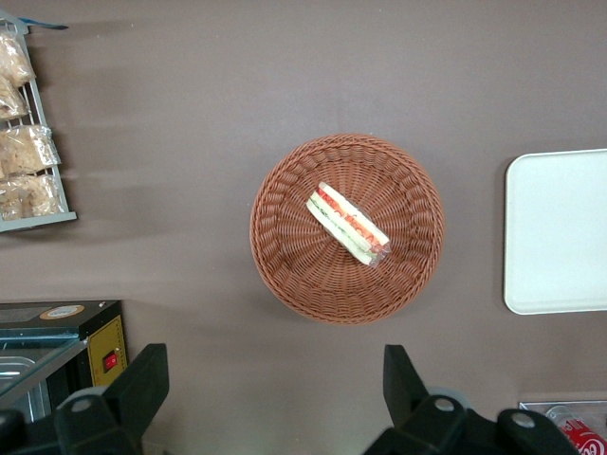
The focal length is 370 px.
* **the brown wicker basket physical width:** 29 cm
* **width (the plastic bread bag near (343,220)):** 5 cm
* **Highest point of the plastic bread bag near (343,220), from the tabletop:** 13 cm
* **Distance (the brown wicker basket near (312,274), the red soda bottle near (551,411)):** 48 cm
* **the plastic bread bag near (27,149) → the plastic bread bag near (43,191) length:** 7 cm
